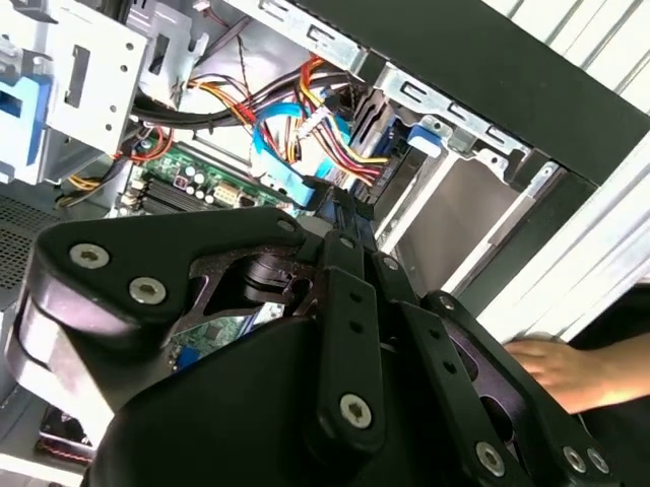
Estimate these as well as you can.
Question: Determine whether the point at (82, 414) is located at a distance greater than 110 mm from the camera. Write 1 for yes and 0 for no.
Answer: 0

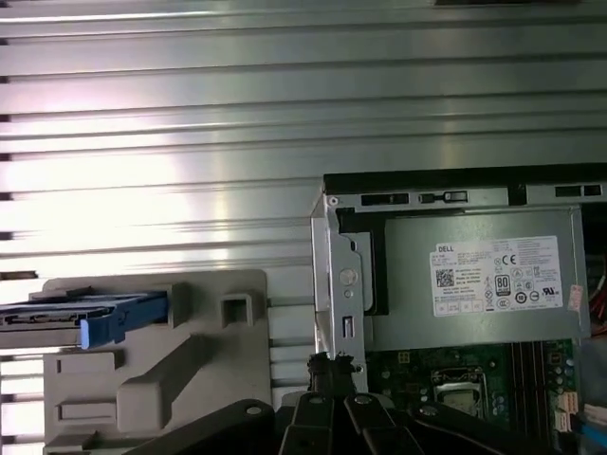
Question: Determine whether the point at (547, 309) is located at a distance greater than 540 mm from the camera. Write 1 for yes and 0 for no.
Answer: 0

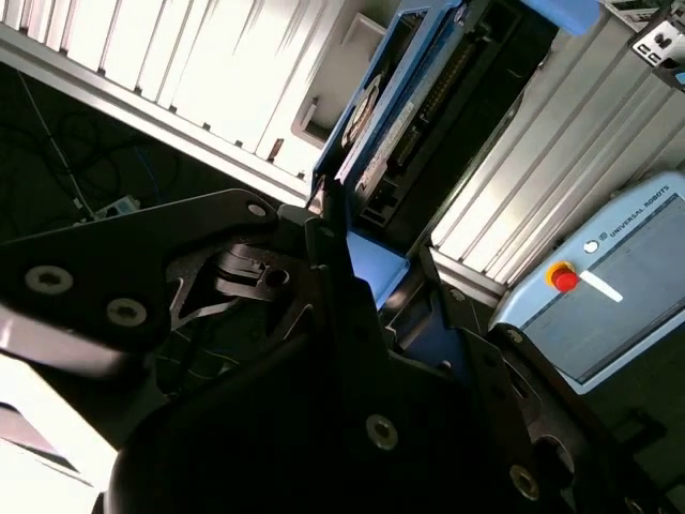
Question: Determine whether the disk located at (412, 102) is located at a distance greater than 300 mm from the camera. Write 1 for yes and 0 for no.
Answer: 0

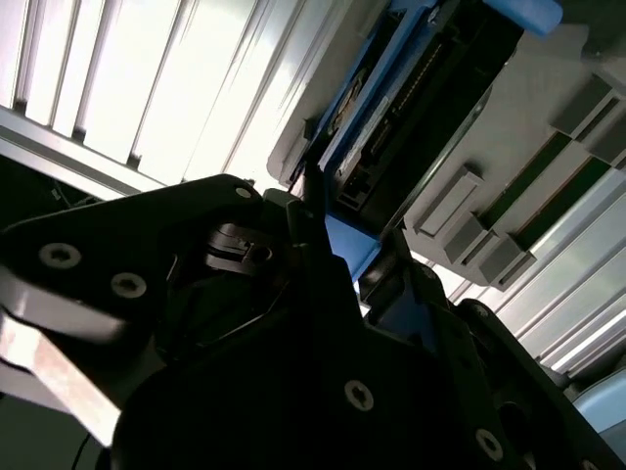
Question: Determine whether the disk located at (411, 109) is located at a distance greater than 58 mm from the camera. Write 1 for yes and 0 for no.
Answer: 1

